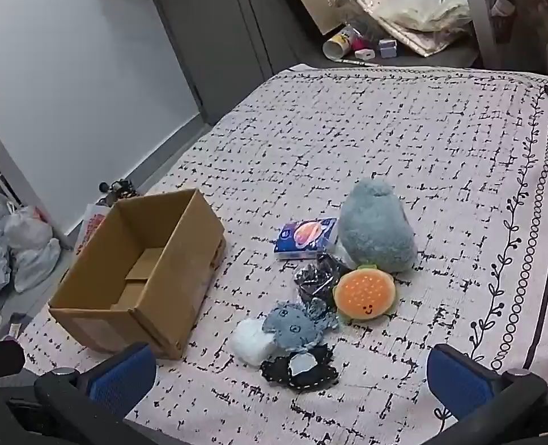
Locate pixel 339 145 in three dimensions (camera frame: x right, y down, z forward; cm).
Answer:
(10.7, -12.6, 68.1)

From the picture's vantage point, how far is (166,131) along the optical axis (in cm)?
191.4

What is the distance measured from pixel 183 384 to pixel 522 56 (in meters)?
1.091

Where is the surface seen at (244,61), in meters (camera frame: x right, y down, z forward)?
(-0.129, -0.687, 1.718)

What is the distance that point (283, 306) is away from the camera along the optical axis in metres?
0.430

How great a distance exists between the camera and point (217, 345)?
17.93 inches

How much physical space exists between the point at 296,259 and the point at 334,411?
21.3cm

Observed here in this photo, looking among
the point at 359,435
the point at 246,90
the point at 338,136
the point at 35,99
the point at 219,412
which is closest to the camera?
the point at 359,435

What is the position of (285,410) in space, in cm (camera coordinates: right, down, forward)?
(1.0, 17.1, 35.9)

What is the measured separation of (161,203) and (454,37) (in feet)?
2.796

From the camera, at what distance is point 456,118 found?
632 mm

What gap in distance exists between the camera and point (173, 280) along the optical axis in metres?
0.464

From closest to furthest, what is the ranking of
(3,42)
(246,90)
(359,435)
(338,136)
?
(359,435)
(338,136)
(3,42)
(246,90)

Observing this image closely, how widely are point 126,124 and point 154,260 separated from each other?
1.291 m

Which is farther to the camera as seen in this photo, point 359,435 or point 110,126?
point 110,126

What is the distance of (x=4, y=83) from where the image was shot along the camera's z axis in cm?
124.6

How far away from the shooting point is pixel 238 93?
73.24 inches

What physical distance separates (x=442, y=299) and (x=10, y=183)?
1677 mm

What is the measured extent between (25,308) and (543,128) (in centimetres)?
168.5

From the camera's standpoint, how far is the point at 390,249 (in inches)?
15.85

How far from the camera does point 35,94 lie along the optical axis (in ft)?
4.458

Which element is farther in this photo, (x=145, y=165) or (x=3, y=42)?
(x=145, y=165)

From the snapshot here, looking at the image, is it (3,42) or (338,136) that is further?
(3,42)
